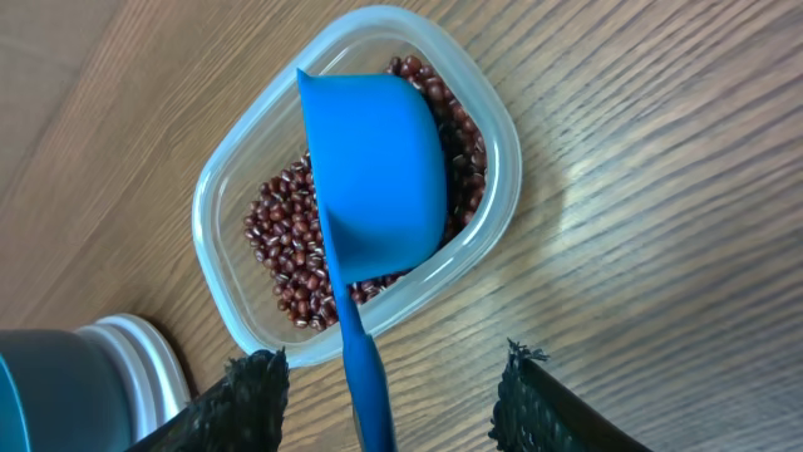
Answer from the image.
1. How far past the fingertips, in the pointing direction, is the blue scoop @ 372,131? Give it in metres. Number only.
0.070
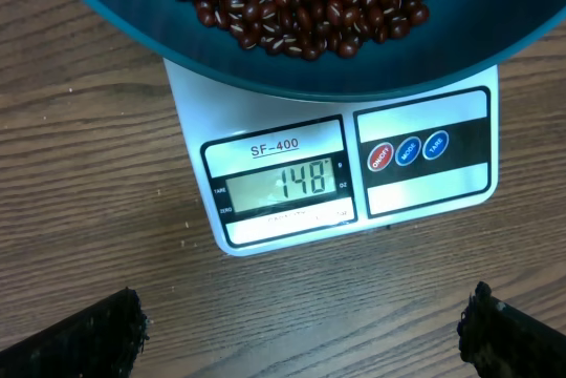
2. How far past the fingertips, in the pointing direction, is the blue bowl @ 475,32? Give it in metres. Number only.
0.045
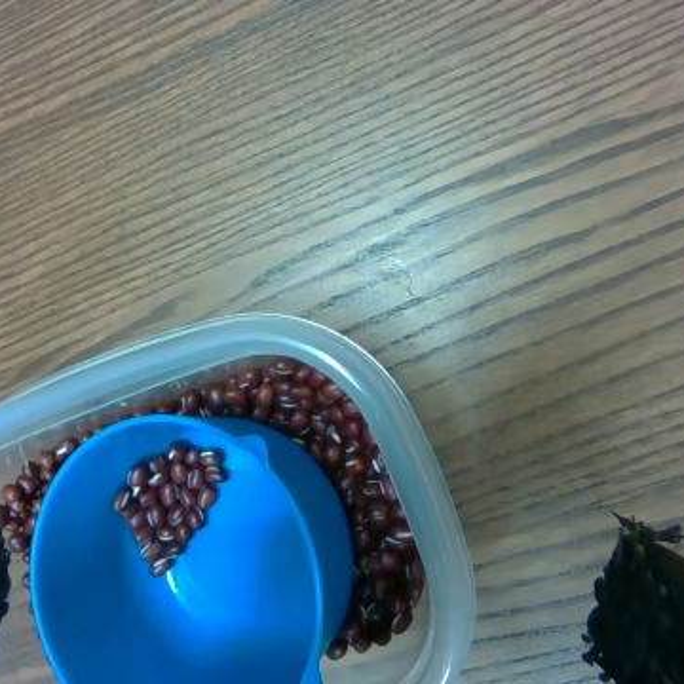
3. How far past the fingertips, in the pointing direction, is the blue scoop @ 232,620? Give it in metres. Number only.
0.069
